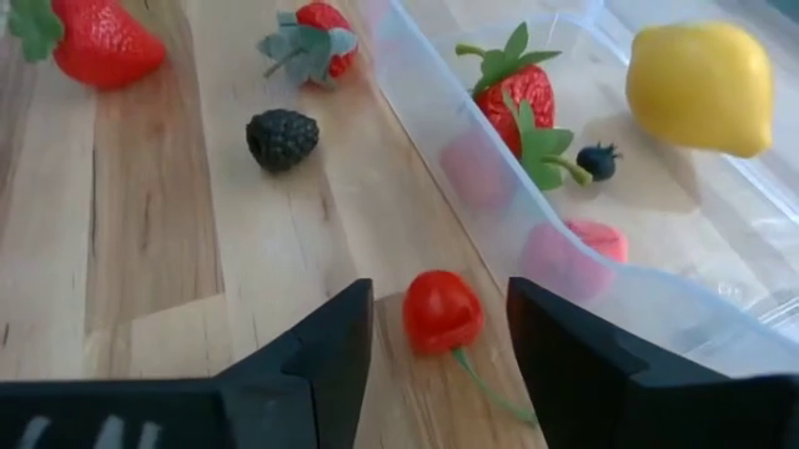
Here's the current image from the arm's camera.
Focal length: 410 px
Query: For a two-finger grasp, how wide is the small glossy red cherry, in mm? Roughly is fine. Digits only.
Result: 23
